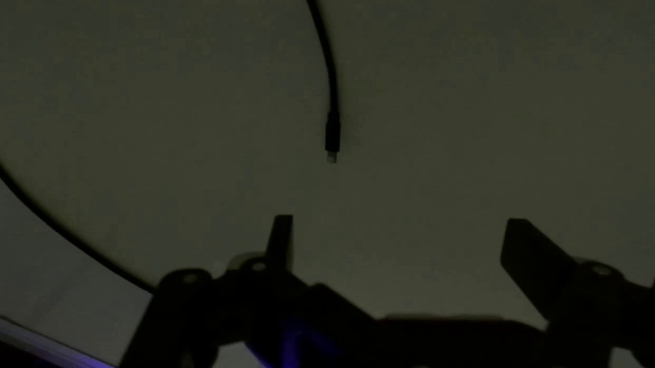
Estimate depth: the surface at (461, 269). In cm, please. 23.9cm
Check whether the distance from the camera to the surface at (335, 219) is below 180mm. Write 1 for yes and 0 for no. 0
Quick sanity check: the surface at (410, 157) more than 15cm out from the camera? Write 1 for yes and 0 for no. 1
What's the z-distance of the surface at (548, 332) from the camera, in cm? 8.0cm
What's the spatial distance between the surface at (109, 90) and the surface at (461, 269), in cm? 22.7cm
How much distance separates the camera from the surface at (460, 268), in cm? 23.9cm
